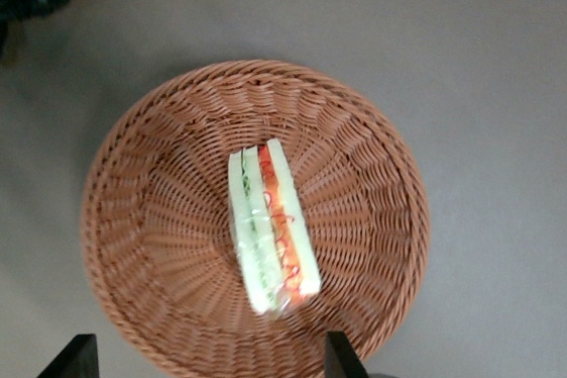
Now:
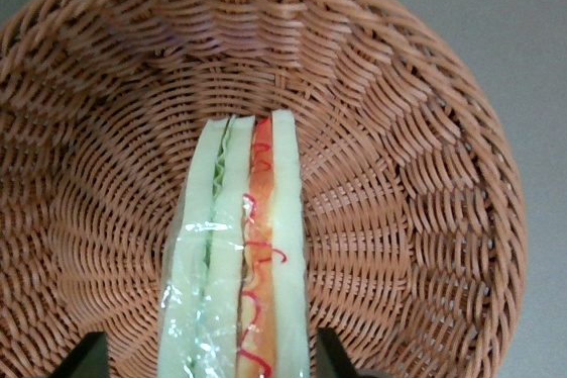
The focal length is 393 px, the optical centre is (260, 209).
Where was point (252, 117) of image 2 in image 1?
[255, 147]
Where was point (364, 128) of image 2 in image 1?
[322, 137]
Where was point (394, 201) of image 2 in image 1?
[350, 176]
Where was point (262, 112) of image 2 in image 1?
[260, 142]
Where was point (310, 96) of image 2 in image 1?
[286, 126]
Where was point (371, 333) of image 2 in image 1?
[356, 259]
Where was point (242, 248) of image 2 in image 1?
[270, 219]
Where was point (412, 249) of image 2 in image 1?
[368, 202]
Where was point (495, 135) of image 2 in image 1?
[390, 130]
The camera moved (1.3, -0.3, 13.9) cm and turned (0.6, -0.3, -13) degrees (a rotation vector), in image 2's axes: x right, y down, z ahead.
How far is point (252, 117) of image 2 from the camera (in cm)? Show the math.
Match in image 1: (255, 147)
Lens distortion: small
Without the rotation = (255, 147) rotated by (-0.6, 0.3, 13) degrees = (271, 152)
Shift in y = 152 - 117 = 35 px
Pixels from centre = 152 - 209 = -57 px
Depth = (focal length * move down - pixels from centre * move ahead) / shift = (393 * (-0.3) - (-57) * 13.9) / 35 = (-117.9 - (-792.3)) / 35 = 674.4 / 35 = 19.3 cm
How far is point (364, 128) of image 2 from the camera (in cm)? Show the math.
Match in image 1: (322, 137)
Lens distortion: small
Without the rotation = (322, 137) rotated by (-0.6, 0.3, 13) degrees = (338, 157)
Shift in y = 157 - 128 = 29 px
Pixels from centre = 157 - 209 = -52 px
Depth = (focal length * move down - pixels from centre * move ahead) / shift = (393 * (-0.3) - (-52) * 13.9) / 29 = (-117.9 - (-722.8)) / 29 = 604.9 / 29 = 20.9 cm
